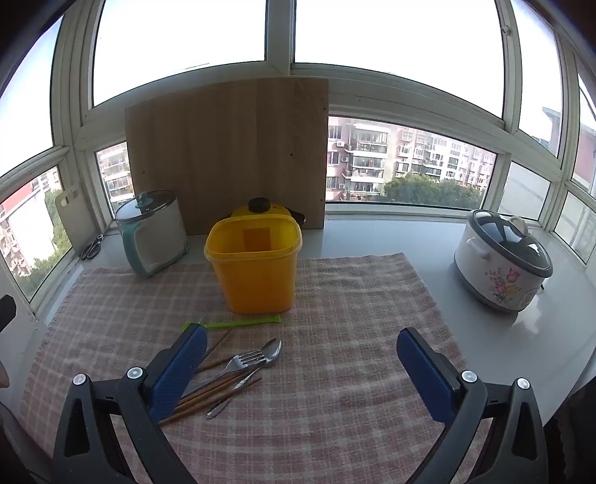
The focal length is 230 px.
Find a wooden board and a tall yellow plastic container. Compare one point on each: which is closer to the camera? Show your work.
Wooden board: at (224, 145), depth ≈ 49.7 cm
Tall yellow plastic container: at (270, 257), depth ≈ 30.6 cm
Comparison: 30.6 < 49.7
Closer: tall yellow plastic container
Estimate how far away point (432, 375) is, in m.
0.070
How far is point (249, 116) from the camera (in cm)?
46.5
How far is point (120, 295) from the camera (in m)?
0.408
